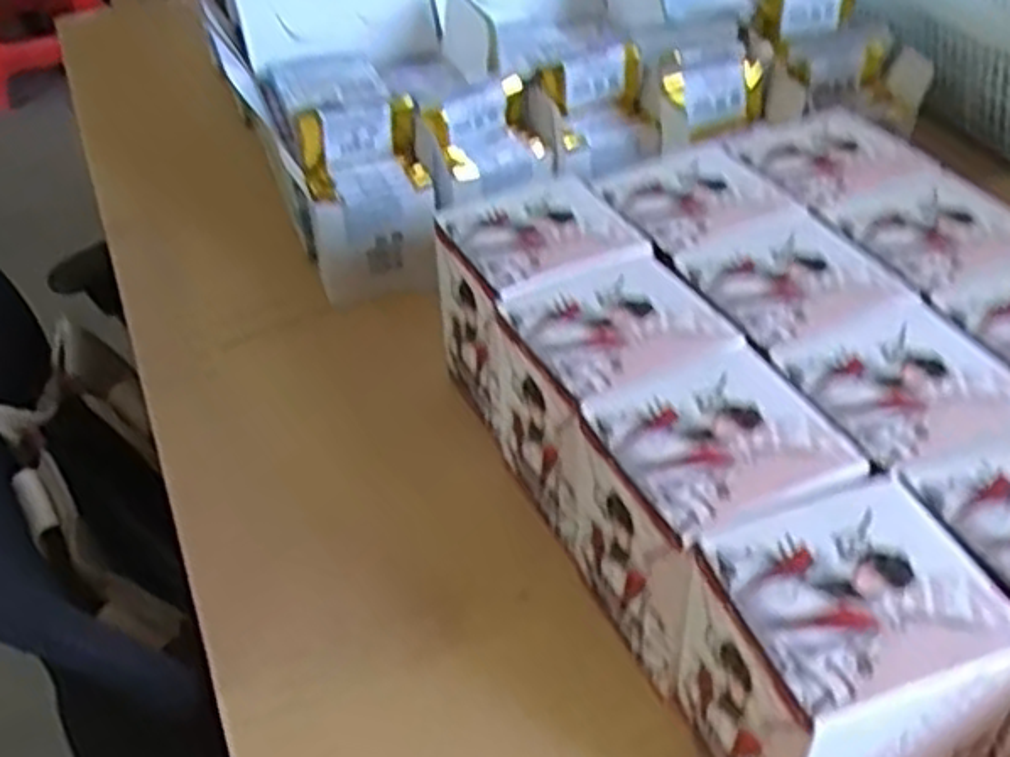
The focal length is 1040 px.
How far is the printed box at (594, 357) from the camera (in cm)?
49.5
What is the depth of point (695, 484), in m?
0.405
